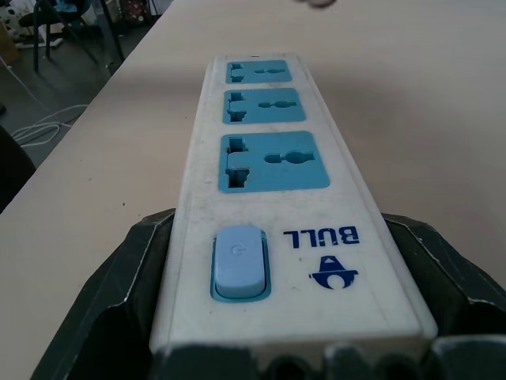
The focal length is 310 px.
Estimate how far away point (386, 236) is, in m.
0.072
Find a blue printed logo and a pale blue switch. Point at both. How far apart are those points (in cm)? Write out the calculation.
Blue printed logo: at (333, 267), depth ≈ 6.5 cm
Pale blue switch: at (238, 259), depth ≈ 6.6 cm
Gap in the image plane ≈ 2.0 cm
Depth gap = 6.6 - 6.5 = 0.1 cm
Total distance = √(gap in the image plane² + depth gap²) = √(2.0² + 0.1²) = 2.0 cm
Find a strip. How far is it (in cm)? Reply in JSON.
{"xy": [272, 181], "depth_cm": 8.6}
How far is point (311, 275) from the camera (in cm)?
6.5
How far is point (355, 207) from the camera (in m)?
0.078
